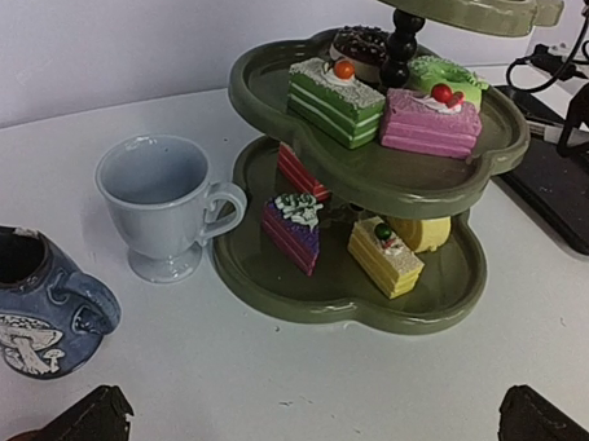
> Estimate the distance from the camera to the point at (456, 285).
Estimated at 37.1 centimetres.
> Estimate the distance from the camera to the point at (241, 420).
Estimated at 27.7 centimetres.
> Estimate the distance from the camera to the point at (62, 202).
Estimated at 40.1 centimetres.
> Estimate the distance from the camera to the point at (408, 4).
Estimated at 18.5 centimetres.
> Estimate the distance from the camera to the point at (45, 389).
Estimated at 26.8 centimetres.
